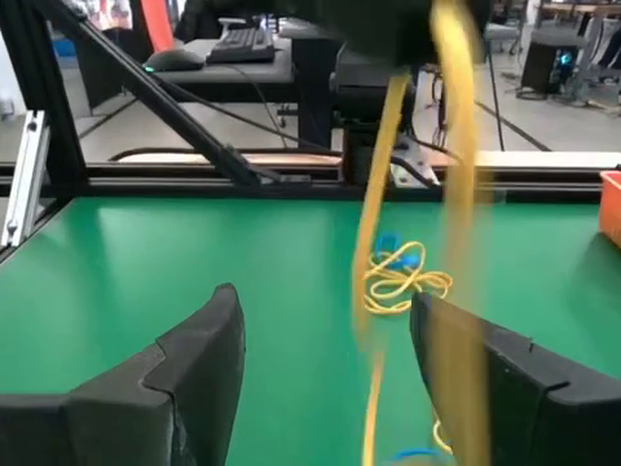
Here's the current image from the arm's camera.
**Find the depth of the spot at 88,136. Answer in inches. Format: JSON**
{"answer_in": 112.4}

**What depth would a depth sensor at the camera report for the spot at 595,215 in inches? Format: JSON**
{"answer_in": 18.4}

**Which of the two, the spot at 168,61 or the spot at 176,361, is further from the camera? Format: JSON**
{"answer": "spot at 168,61"}

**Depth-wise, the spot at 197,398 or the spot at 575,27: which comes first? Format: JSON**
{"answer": "spot at 197,398"}

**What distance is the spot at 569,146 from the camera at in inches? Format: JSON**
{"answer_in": 117.7}

